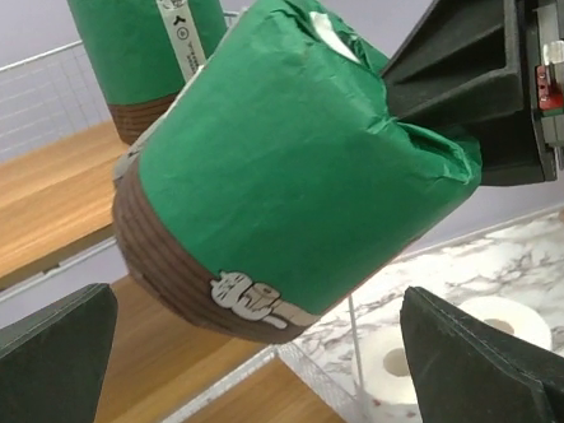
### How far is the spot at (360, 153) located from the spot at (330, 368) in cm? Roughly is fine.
57 cm.

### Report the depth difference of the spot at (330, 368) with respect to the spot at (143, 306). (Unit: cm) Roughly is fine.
21 cm.

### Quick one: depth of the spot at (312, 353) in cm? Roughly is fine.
71 cm.

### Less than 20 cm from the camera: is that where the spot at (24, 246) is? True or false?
False.

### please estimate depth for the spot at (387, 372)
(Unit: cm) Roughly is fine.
52 cm.

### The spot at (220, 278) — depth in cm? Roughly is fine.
19 cm.

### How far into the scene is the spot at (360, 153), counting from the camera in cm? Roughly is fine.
17 cm.

